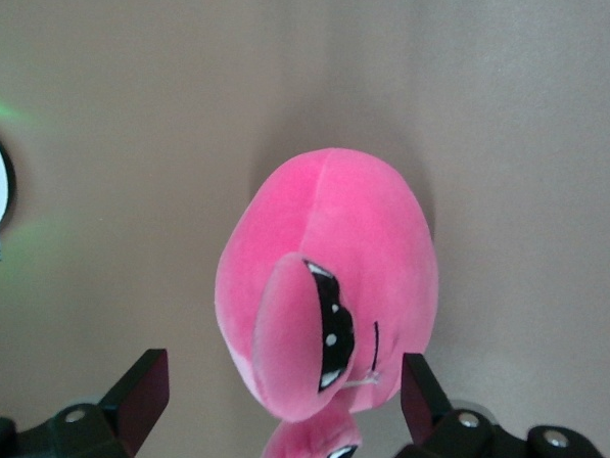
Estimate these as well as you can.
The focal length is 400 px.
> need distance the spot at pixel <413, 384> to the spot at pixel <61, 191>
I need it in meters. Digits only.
0.414
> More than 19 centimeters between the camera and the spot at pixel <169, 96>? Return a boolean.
True
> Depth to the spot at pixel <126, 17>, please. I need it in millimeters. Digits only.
341
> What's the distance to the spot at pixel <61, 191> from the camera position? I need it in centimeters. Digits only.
41.3
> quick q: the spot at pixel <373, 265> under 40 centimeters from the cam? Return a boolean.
True
